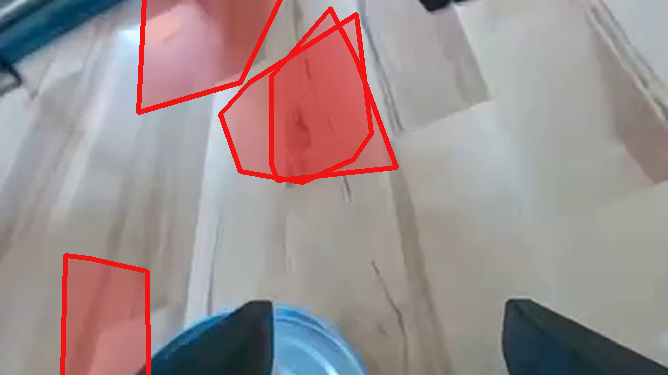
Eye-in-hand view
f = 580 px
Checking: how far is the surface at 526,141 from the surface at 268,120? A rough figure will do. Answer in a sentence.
The distance is about 13 cm.
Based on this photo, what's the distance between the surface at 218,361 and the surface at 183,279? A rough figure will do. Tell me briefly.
Just about 16 cm.
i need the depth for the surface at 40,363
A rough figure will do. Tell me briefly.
24 cm or so.
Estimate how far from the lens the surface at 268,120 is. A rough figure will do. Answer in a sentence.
I'd say 28 cm.
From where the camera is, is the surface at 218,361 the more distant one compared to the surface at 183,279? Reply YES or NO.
NO
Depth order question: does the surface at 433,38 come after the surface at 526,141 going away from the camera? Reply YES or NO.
YES
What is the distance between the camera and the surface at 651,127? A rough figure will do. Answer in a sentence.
The camera is 18 cm from the surface at 651,127.
